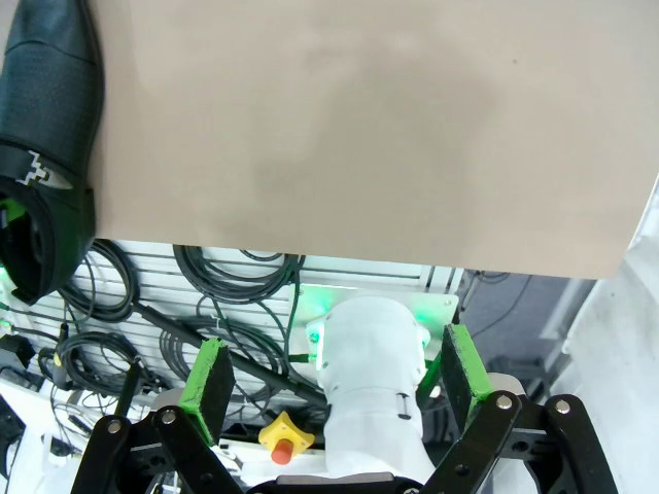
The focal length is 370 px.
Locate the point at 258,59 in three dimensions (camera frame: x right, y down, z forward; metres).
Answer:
(-0.049, -0.136, 0.230)

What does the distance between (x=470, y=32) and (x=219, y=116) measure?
189 millimetres

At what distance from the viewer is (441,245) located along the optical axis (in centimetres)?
30.8

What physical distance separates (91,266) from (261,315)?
0.29 m

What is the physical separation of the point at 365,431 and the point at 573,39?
409mm

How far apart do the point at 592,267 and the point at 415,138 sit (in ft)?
0.76

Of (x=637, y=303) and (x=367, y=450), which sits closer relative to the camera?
(x=367, y=450)

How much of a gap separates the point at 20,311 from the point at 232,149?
2.241ft

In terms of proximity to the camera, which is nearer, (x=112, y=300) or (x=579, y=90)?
(x=579, y=90)

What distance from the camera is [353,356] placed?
1.487ft

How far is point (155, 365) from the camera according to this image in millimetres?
654

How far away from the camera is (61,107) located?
0.660 ft

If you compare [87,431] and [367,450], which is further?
[87,431]

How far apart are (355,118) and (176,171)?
0.485ft

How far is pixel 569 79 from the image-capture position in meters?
0.22

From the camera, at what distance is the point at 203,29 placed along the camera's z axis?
0.22 m

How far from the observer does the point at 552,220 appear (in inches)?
11.34

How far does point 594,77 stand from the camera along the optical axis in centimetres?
21.4

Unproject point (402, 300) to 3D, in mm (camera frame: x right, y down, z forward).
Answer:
(101, 61, 520)

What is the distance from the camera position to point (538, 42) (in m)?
0.21

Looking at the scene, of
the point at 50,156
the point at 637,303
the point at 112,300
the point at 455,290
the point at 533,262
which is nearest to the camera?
the point at 50,156

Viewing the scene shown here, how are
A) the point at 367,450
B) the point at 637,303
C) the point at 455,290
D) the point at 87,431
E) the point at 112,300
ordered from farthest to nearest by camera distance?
the point at 637,303 > the point at 87,431 > the point at 112,300 > the point at 455,290 > the point at 367,450

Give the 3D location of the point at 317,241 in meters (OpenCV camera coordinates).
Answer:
(-0.011, -0.013, 0.312)
